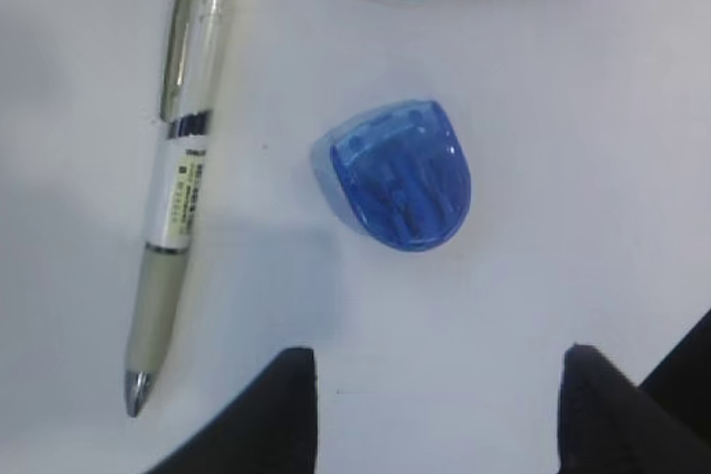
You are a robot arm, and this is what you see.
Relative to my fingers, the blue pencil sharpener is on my left.
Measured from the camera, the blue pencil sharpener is 8 in away.
